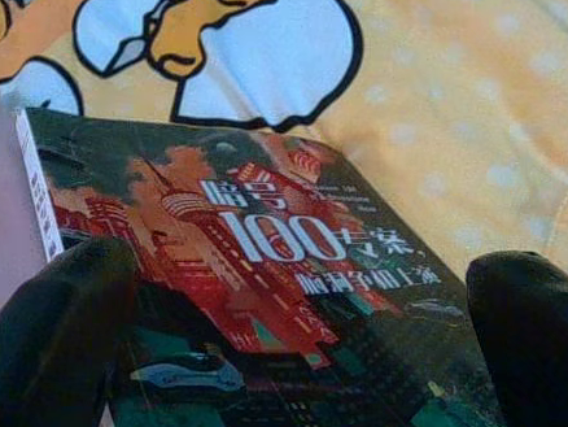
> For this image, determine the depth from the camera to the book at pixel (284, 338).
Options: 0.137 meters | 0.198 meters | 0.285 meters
0.137 meters
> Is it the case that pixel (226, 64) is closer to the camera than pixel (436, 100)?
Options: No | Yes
No
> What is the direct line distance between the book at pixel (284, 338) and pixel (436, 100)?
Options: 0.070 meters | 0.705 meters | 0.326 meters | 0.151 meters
0.151 meters
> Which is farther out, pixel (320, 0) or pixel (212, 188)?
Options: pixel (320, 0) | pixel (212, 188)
pixel (320, 0)
